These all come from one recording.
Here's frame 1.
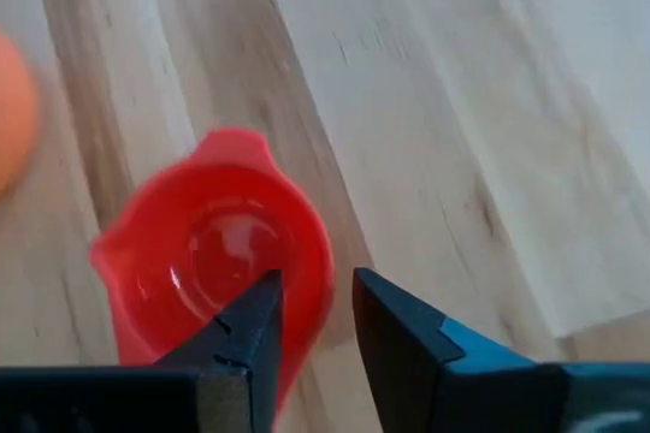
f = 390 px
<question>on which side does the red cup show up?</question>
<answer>left</answer>
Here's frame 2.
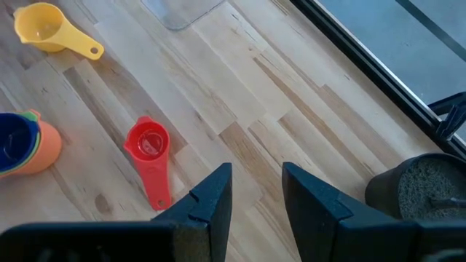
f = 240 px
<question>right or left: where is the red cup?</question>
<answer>left</answer>
